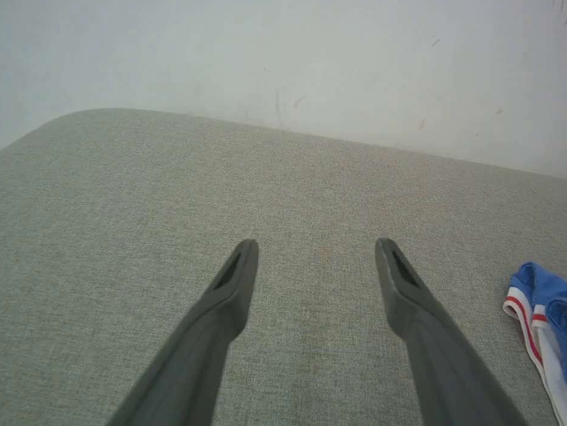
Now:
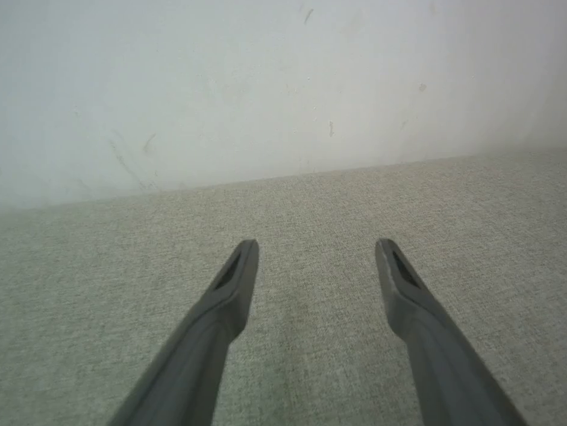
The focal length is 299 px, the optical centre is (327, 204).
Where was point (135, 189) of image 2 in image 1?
[277, 128]
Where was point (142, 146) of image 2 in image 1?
[294, 101]
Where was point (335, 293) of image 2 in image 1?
[418, 203]
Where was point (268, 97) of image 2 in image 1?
[387, 91]
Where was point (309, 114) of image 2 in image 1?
[410, 110]
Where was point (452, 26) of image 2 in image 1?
[535, 73]
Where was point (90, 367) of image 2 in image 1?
[309, 195]
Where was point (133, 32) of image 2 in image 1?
[320, 29]
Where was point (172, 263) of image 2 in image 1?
[335, 169]
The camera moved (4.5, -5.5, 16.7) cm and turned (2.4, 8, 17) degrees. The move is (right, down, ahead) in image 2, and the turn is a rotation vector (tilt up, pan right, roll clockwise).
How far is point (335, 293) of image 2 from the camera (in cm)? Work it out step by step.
In image 1: (418, 203)
Lens distortion: small
With the camera's turn undone = (418, 203) rotated by (-2.4, -8, -17) degrees = (372, 196)
Parallax in y = 196 − 293 = -97 px
Pixels from centre = 196 − 204 = -8 px
Depth = (focal length × move down − pixels from centre × move ahead) ÷ parallax = (299 × (-5.5) − (-8) × 16.7) ÷ (-97) = (-1644.5 − (-133.6)) ÷ (-97) = -1510.9 ÷ (-97) = 15.6 cm
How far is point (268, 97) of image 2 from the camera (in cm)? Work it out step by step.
In image 1: (387, 91)
Lens distortion: small
With the camera's turn undone = (387, 91) rotated by (-2.4, -8, -17) degrees = (312, 100)
Parallax in x = 312 − 268 = 44 px
Pixels from centre = 312 − 327 = -15 px
Depth = (focal length × move right − pixels from centre × move ahead) ÷ parallax = (299 × 4.5 − (-15) × 16.7) ÷ 44 = (1345.5 − (-250.5)) ÷ 44 = 1596 ÷ 44 = 36.3 cm
